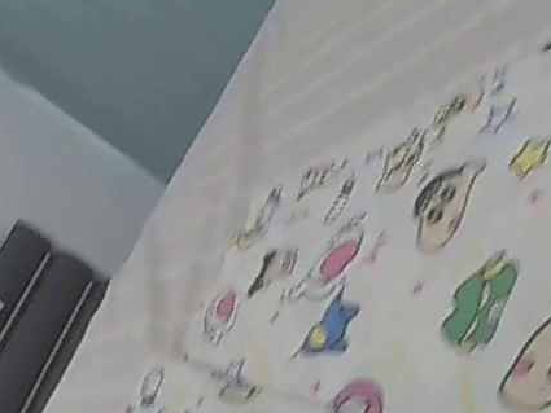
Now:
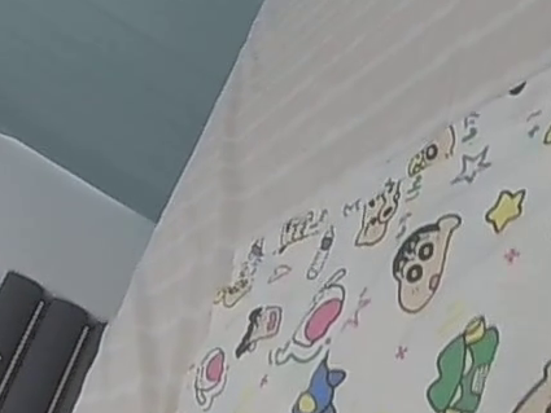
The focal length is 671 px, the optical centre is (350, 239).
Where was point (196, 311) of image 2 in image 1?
[209, 255]
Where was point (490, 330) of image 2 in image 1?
[509, 266]
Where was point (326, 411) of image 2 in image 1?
[337, 343]
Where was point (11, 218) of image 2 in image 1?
[23, 169]
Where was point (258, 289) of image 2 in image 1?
[274, 233]
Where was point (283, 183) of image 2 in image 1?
[305, 135]
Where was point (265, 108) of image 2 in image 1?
[289, 67]
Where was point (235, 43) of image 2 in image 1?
[260, 9]
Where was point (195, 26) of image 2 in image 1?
out of view
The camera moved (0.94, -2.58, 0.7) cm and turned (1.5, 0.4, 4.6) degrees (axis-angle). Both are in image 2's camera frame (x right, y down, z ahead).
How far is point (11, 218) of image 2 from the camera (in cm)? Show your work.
Match in image 1: (23, 169)
Lens distortion: too large to triangulate
Depth ≈ 221.3 cm
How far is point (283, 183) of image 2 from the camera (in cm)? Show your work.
Match in image 1: (305, 135)
Lens distortion: small
With the camera's turn undone = (305, 135) rotated by (-1.5, -0.4, -4.6) degrees = (293, 157)
Shift in y = 157 - 183 = -26 px
Pixels from centre = 157 - 239 = -82 px
Depth = (focal length * move down - pixels from centre * move ahead) / shift = (671 * (-2.58) - (-82) * 0.7) / (-26) = (-1731.18 - (-57.4)) / (-26) = -1673.78 / (-26) = 64.4 cm
